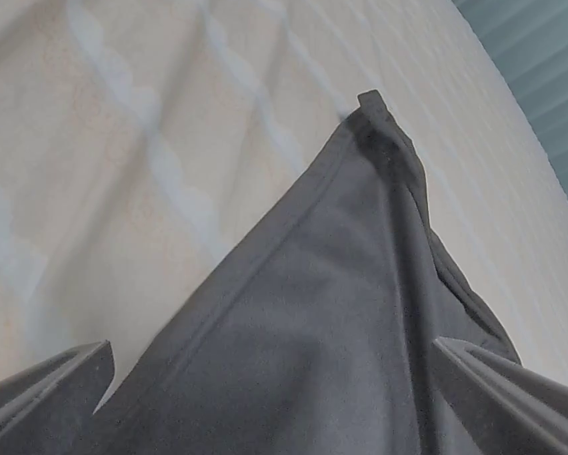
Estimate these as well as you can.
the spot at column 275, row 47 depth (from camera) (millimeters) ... 215
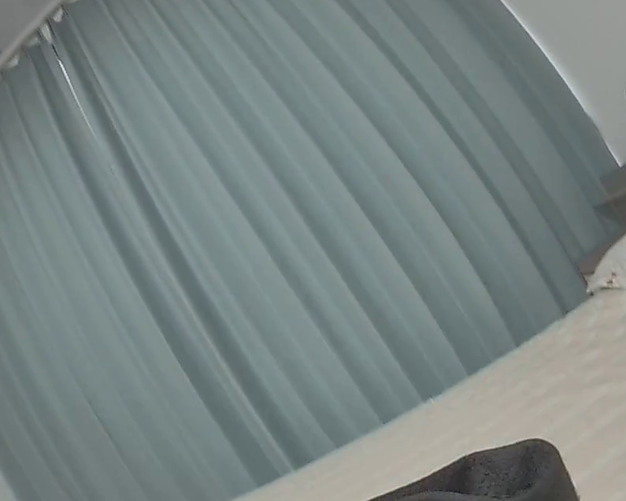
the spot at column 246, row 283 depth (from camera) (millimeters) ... 1542
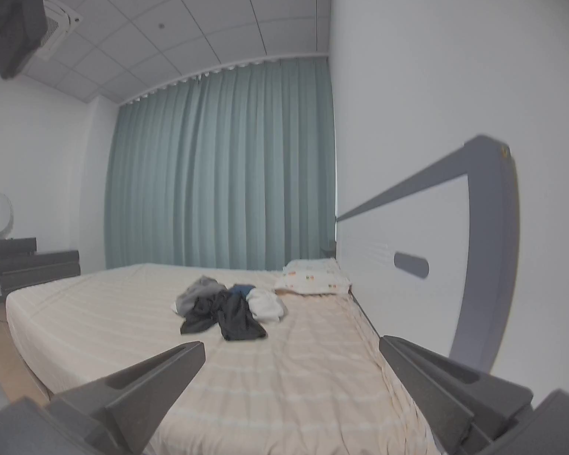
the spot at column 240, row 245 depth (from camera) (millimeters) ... 2010
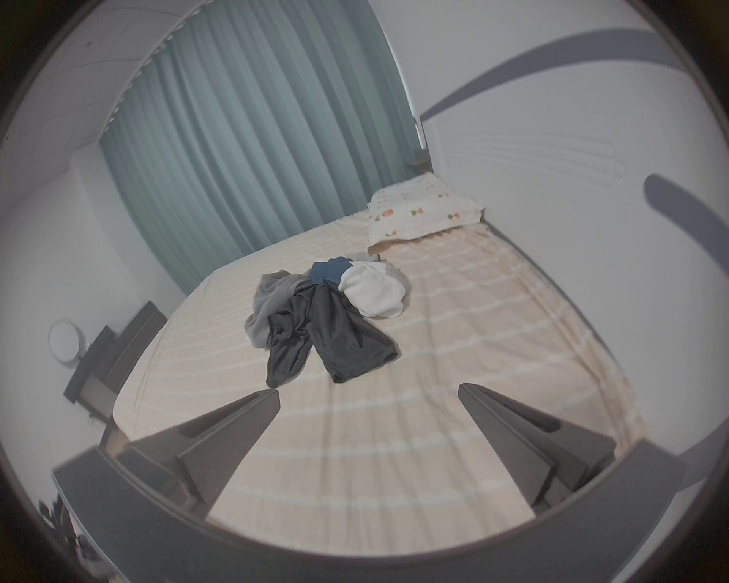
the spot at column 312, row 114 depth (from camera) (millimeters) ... 1073
